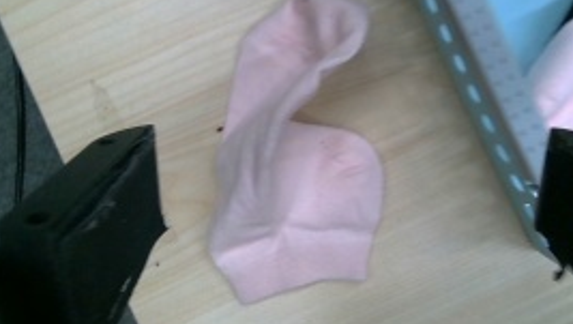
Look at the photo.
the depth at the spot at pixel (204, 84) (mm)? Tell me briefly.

The spot at pixel (204, 84) has a depth from the camera of 232mm.

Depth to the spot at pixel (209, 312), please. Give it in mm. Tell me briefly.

The spot at pixel (209, 312) sits 240mm from the camera.

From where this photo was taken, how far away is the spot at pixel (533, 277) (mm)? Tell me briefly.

The spot at pixel (533, 277) has a depth from the camera of 233mm.

